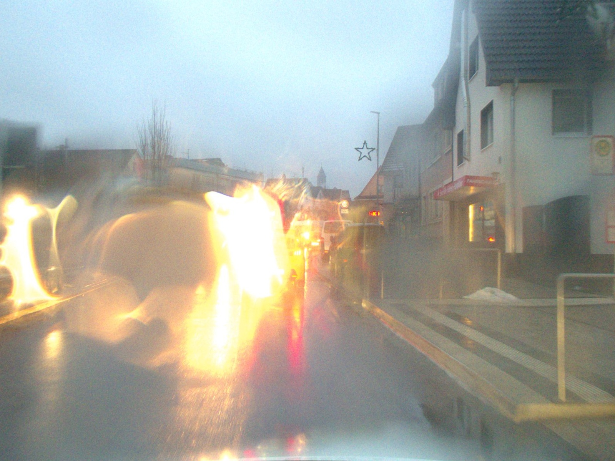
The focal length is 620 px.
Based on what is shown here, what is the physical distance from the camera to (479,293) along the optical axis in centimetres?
1315

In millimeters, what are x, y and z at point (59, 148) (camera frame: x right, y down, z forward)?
(-11452, -3594, 28451)

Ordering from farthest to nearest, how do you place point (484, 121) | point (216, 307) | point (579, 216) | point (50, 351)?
point (484, 121) > point (579, 216) > point (216, 307) > point (50, 351)

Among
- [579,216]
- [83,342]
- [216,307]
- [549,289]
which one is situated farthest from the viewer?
[579,216]

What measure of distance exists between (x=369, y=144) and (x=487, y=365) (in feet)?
108

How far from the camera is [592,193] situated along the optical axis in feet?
59.5

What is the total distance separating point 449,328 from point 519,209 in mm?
10322

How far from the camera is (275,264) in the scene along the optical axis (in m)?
16.3

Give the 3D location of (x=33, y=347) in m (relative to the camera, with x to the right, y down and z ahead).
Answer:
(-3.58, 1.45, 8.09)

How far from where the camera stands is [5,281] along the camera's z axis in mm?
12075

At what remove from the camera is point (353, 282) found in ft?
64.2

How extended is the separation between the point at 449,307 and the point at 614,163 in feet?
15.1

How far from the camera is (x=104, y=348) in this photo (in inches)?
318

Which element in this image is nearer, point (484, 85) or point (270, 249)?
point (270, 249)

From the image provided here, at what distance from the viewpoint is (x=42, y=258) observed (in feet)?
62.1

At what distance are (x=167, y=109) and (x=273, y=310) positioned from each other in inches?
807

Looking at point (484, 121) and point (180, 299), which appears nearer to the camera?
point (180, 299)

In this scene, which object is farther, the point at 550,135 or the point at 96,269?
the point at 96,269

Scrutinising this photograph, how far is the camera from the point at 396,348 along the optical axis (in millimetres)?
8309

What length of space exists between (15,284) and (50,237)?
285 inches

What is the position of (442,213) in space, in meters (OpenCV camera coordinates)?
(6.84, -0.82, 31.57)

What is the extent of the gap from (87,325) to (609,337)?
7871 mm

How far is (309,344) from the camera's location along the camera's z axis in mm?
8405
